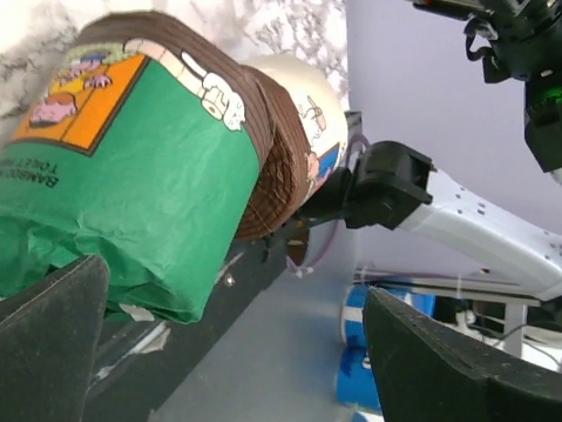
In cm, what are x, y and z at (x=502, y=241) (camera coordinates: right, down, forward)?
(23.1, 3.2, 49.3)

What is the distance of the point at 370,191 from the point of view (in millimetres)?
485

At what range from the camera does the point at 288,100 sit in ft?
0.989

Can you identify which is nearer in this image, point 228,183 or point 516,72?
point 228,183

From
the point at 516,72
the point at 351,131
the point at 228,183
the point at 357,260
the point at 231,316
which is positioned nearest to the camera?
the point at 228,183

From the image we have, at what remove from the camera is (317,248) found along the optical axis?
2.175 feet

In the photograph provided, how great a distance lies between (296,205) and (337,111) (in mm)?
92

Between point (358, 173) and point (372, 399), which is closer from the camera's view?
point (358, 173)

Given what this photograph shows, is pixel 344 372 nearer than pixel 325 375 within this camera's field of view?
No

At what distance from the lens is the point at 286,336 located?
573mm

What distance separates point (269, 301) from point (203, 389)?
0.474 feet

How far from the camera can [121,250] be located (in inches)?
6.56

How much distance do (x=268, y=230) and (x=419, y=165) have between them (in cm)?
24.1

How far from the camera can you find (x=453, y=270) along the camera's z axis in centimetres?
82.4

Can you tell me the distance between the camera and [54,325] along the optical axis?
0.325 ft

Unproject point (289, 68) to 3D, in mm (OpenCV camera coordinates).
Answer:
(5, -102, 338)

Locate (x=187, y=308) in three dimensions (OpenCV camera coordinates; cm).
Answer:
(-4.3, 4.4, 20.4)

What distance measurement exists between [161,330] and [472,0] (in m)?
0.301

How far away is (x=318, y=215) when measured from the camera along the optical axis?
21.06 inches

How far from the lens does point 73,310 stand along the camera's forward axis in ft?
0.360

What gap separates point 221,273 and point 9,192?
0.862 ft

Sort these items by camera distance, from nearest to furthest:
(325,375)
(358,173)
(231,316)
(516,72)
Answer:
(516,72)
(231,316)
(358,173)
(325,375)

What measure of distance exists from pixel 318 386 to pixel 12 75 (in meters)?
0.624
